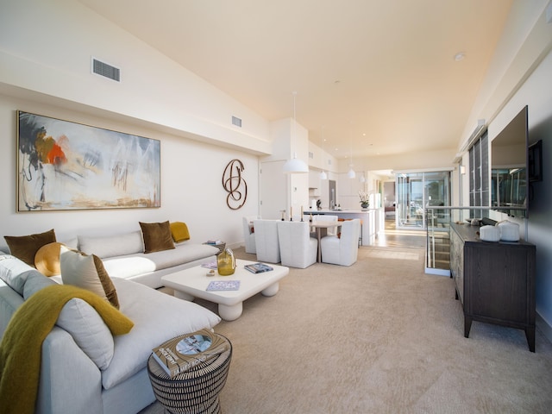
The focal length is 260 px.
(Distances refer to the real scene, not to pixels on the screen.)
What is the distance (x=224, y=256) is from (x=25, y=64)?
3.02 meters

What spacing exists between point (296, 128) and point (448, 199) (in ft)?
24.3

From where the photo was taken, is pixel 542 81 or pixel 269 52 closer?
pixel 542 81

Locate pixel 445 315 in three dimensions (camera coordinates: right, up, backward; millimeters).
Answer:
(1778, -1135, -2688)

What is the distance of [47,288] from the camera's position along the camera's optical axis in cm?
129

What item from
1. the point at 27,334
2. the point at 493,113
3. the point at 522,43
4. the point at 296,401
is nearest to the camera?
the point at 27,334

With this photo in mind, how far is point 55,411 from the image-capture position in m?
1.12

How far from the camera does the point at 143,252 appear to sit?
3959 millimetres

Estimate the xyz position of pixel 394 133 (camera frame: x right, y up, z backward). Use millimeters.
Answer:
(3714, 2309, -8023)

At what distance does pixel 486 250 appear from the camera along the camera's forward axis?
84.6 inches

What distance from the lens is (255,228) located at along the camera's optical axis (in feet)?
16.2

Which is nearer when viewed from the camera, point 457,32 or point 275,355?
point 275,355

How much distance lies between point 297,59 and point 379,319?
3900mm

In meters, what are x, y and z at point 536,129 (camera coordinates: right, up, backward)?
(2.50, 0.74, -2.45)

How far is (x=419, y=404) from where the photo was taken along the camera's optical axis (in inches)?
60.0

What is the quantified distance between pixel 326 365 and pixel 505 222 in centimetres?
203

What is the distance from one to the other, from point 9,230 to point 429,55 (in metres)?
6.12

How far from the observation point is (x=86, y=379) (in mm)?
1228

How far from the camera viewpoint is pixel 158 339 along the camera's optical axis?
156 cm

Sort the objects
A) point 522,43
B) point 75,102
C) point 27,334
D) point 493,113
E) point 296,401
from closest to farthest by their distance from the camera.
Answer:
1. point 27,334
2. point 296,401
3. point 522,43
4. point 75,102
5. point 493,113

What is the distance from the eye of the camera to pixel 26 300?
1.30 m

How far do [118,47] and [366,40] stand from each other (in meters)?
3.53

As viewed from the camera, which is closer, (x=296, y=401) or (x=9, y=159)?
(x=296, y=401)
